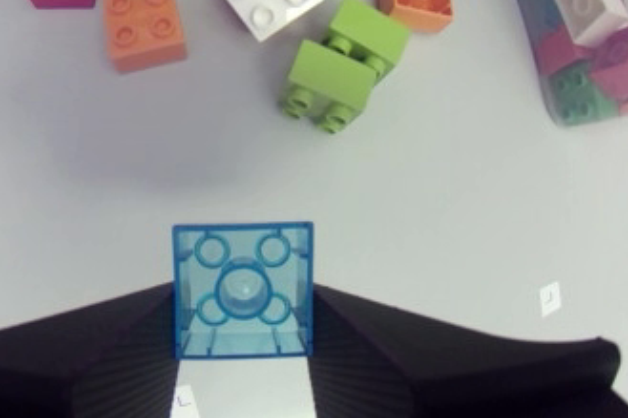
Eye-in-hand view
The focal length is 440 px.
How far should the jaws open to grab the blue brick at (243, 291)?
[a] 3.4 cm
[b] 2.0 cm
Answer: a
